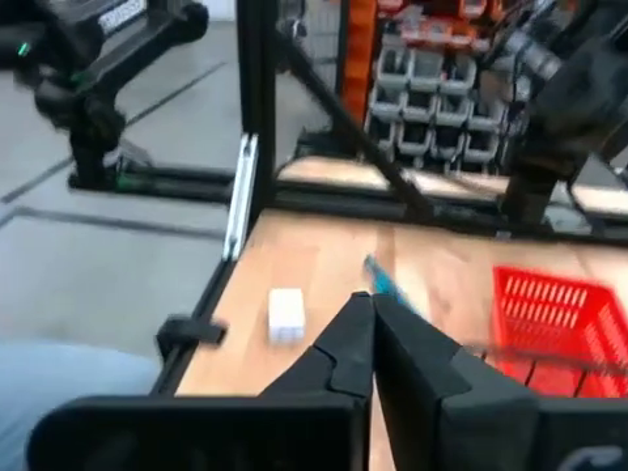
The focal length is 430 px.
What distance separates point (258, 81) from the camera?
1.627 ft

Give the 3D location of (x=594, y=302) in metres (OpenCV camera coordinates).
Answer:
(0.274, 0.066, 0.400)

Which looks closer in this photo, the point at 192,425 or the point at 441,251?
the point at 192,425

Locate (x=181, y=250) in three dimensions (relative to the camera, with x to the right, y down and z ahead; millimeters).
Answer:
(-568, 65, 1834)

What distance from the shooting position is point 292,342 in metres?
0.40

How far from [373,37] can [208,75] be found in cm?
230.2

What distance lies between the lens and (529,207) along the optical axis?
0.54m

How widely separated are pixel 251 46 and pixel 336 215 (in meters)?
0.23

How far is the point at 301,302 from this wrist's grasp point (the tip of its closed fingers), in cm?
30.9

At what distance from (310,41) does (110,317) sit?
186.1cm

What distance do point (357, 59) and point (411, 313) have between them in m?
2.41

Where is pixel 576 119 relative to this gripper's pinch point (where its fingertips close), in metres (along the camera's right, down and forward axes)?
(0.183, -0.106, 0.202)

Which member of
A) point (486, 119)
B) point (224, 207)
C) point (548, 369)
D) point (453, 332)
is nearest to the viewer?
point (548, 369)

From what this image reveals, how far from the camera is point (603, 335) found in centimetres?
37.8

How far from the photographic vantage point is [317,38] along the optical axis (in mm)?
2435

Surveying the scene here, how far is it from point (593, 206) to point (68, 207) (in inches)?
85.40

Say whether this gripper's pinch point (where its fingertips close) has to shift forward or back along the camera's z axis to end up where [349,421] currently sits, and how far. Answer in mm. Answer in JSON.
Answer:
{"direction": "back", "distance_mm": 75}

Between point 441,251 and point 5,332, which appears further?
point 5,332

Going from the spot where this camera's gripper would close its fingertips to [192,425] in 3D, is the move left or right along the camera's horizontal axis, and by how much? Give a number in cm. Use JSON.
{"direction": "left", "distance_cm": 2.4}

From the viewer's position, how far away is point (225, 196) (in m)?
0.58

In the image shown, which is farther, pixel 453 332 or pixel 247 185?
pixel 247 185

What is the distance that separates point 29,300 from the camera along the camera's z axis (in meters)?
1.54

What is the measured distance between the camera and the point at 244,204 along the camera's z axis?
20.32 inches

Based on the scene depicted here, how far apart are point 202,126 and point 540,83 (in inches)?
112.01

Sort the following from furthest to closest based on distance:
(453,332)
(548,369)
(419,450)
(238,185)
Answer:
(238,185) > (453,332) > (548,369) > (419,450)

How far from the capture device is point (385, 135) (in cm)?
220.6

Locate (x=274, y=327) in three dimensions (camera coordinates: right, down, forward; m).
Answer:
(-0.037, 0.085, 0.392)
